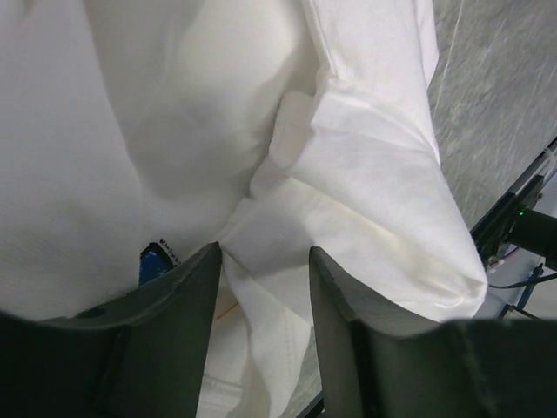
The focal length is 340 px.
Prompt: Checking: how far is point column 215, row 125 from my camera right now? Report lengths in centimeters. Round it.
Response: The depth is 14 centimeters.

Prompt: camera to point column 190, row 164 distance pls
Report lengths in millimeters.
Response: Estimated at 144 millimeters.

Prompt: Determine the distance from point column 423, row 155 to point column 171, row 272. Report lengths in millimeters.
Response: Looks like 118 millimeters.

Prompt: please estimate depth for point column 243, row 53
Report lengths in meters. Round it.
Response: It's 0.14 meters away.

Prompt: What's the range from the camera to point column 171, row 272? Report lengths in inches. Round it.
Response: The camera is 4 inches from point column 171, row 272.

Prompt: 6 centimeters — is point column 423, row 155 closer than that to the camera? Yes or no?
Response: No

